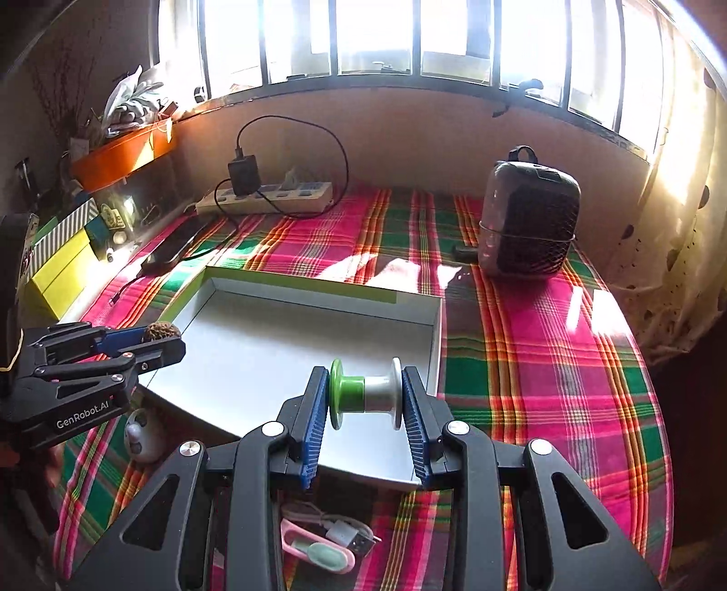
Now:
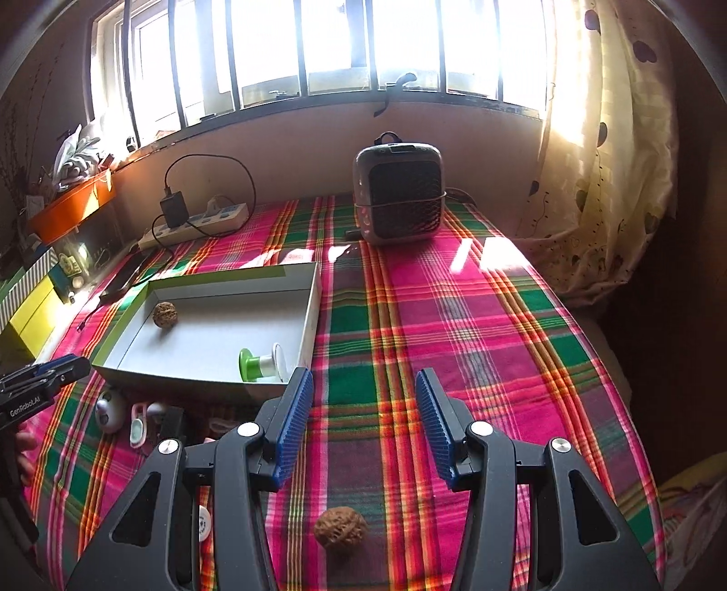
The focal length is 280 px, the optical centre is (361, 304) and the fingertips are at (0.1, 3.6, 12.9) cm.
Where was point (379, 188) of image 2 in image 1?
[516, 215]
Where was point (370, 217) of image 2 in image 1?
[497, 244]
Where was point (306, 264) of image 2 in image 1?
[428, 295]
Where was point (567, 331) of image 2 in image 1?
[654, 422]
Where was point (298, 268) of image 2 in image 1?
[416, 299]
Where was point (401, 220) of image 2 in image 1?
[528, 256]
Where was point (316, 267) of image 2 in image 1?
[439, 304]
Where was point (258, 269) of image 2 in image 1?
[360, 286]
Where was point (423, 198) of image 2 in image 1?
[555, 238]
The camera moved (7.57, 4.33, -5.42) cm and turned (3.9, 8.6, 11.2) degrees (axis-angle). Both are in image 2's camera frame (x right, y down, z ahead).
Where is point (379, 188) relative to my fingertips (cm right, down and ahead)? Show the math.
In image 1: (516, 215)
Lens distortion: too large to triangulate
Depth ≈ 31.1 cm
Right of the camera ≈ 2.1 cm
Down from the camera ≈ -13.8 cm
From the fingertips = (right, down, depth) − fingertips = (2.1, -13.8, 31.1) − (0.1, 3.6, 12.9) = (2.0, -17.4, 18.2) cm
Between the fingers? no
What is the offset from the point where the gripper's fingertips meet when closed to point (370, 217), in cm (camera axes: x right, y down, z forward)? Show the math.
In image 1: (497, 244)
Lens distortion: too large to triangulate
Depth ≈ 33.4 cm
Right of the camera ≈ 1.1 cm
Down from the camera ≈ -10.8 cm
From the fingertips = (right, down, depth) − fingertips = (1.1, -10.8, 33.4) − (0.1, 3.6, 12.9) = (1.0, -14.4, 20.5) cm
Between the fingers? no
